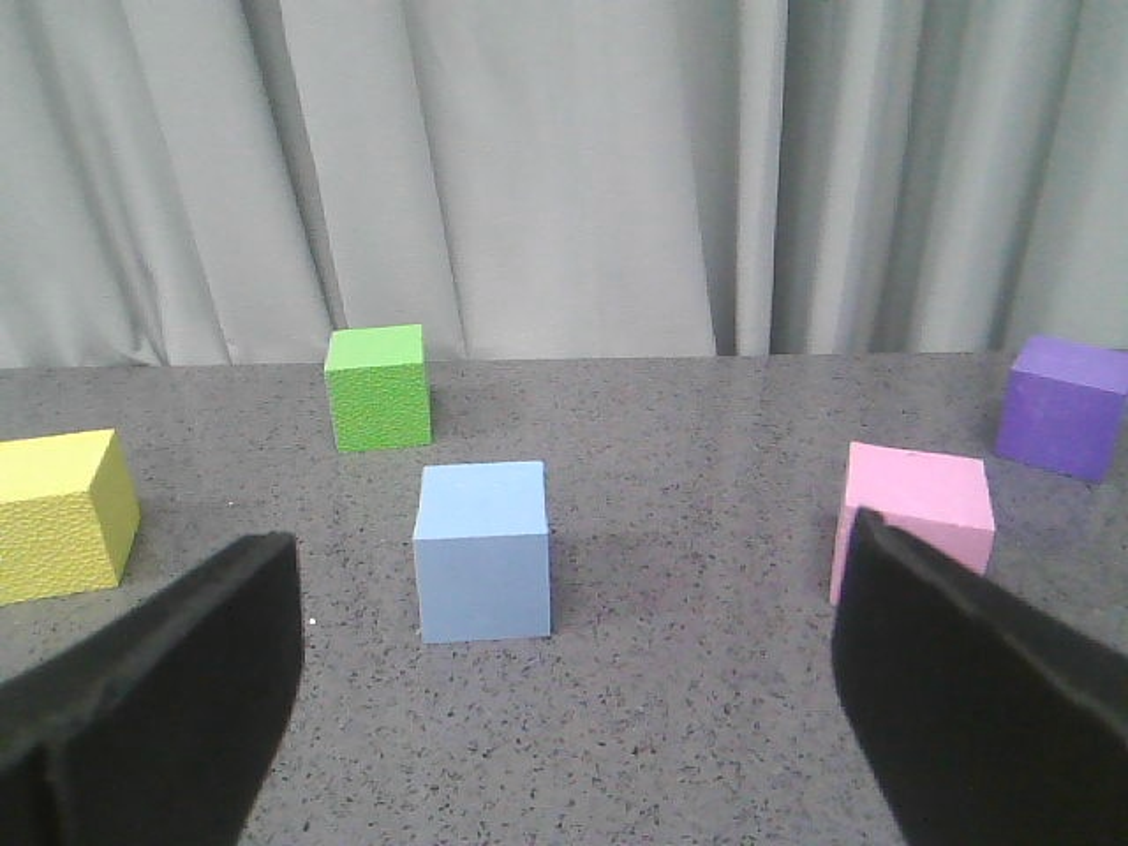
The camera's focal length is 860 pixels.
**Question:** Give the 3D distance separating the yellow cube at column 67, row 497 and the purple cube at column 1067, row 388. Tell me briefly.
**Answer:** Around 53.4 centimetres, point to point.

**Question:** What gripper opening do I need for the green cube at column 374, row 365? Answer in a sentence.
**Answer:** That'd be about 6.0 centimetres.

